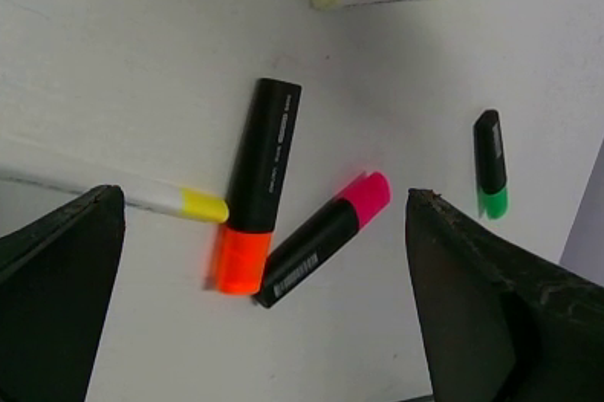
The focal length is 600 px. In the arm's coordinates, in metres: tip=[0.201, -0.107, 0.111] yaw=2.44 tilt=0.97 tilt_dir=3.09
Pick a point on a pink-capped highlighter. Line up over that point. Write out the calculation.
Pink-capped highlighter: pixel (341, 219)
Where the gripper would land: (54, 113)
Gap right in the picture ≈ 0.152 m
Gap up in the picture ≈ -0.099 m
Picture right, in the arm's axes = (cos(yaw), sin(yaw)) = (cos(2.44), sin(2.44)) = (-0.764, 0.645)
Picture up, in the arm's axes = (-sin(yaw), cos(yaw)) = (-0.645, -0.764)
Move = gap right * picture right + gap up * picture up = 0.152 * (-0.764, 0.645) + (-0.099) * (-0.645, -0.764) = (-0.052, 0.174) m
New position = tip + move = (0.201, -0.107) + (-0.052, 0.174) = (0.149, 0.067) m
Distance to move = sqrt((-0.052)^2 + 0.174^2) = 0.182 m
Lined up before the move (within 0.02 m)? 0.182 >= 0.02, so no
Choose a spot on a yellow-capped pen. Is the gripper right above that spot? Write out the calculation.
Yellow-capped pen: pixel (0, 158)
Where the gripper would land: (54, 113)
Gap right in the picture ≈ -0.021 m
Gap up in the picture ≈ -0.010 m
Picture right, in the arm's axes = (cos(yaw), sin(yaw)) = (cos(2.44), sin(2.44)) = (-0.764, 0.645)
Picture up, in the arm's axes = (-sin(yaw), cos(yaw)) = (-0.645, -0.764)
Move = gap right * picture right + gap up * picture up = -0.021 * (-0.764, 0.645) + (-0.010) * (-0.645, -0.764) = (0.022, -0.006) m
New position = tip + move = (0.201, -0.107) + (0.022, -0.006) = (0.223, -0.113) m
Distance to move = sqrt(0.022^2 + (-0.006)^2) = 0.023 m
Lined up (within 0.02 m)? 0.023 >= 0.02, so no
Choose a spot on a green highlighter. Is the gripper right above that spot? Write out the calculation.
Green highlighter: pixel (490, 156)
Where the gripper would land: (54, 113)
Gap right in the picture ≈ 0.349 m
Gap up in the picture ≈ -0.123 m
Picture right, in the arm's axes = (cos(yaw), sin(yaw)) = (cos(2.44), sin(2.44)) = (-0.764, 0.645)
Picture up, in the arm's axes = (-sin(yaw), cos(yaw)) = (-0.645, -0.764)
Move = gap right * picture right + gap up * picture up = 0.349 * (-0.764, 0.645) + (-0.123) * (-0.645, -0.764) = (-0.187, 0.319) m
New position = tip + move = (0.201, -0.107) + (-0.187, 0.319) = (0.014, 0.212) m
Distance to move = sqrt((-0.187)^2 + 0.319^2) = 0.370 m
Lined up (within 0.02 m)? 0.370 >= 0.02, so no
